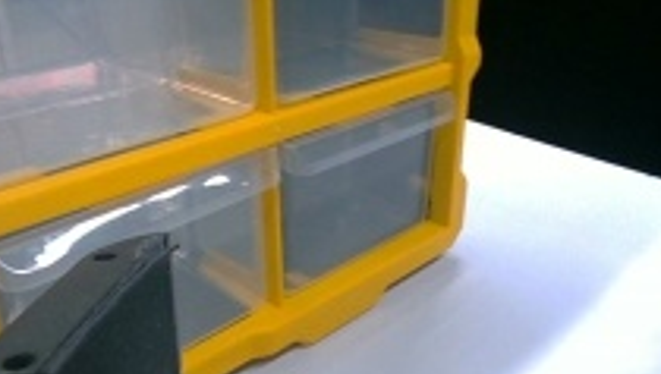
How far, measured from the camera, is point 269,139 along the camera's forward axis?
284 millimetres

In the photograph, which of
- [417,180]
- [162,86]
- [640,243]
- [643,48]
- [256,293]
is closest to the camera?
[162,86]

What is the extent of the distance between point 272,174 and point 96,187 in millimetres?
77

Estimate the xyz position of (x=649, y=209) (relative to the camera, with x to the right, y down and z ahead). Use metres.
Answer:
(0.227, 0.016, 0.471)

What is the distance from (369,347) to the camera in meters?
0.336

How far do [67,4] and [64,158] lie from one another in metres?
0.049

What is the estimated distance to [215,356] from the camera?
11.67 inches

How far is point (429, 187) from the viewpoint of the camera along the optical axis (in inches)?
15.35

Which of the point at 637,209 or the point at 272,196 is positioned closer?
the point at 272,196

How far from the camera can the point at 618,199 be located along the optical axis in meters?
0.485

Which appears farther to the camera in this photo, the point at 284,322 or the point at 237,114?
the point at 284,322

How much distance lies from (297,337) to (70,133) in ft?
0.488

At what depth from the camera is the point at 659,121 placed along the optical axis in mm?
993

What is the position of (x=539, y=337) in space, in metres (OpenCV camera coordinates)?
(0.108, 0.078, 0.342)

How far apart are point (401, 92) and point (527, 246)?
0.498 feet

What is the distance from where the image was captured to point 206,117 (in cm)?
26.7

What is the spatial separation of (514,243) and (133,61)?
27.6 cm

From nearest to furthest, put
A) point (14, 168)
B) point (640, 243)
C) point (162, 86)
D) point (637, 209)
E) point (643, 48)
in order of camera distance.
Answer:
point (14, 168) → point (162, 86) → point (640, 243) → point (637, 209) → point (643, 48)

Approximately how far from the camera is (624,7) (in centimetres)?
97.9

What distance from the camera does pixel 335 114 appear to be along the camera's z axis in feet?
1.009

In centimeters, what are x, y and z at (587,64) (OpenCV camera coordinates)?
(39.4, -18.8, 103.7)

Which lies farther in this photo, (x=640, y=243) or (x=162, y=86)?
(x=640, y=243)

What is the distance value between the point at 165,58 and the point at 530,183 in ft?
1.108
